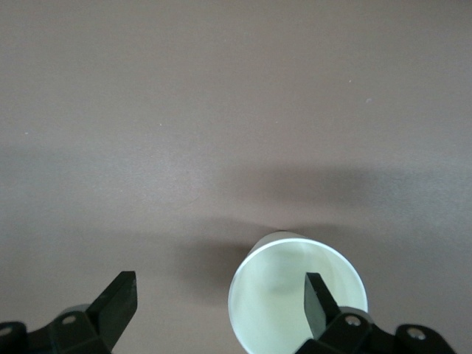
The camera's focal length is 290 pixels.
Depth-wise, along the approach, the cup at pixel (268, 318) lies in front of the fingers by 0.033 m.
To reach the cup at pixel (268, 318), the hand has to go right.
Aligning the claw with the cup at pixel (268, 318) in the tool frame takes 0.031 m right and 0.039 m down.
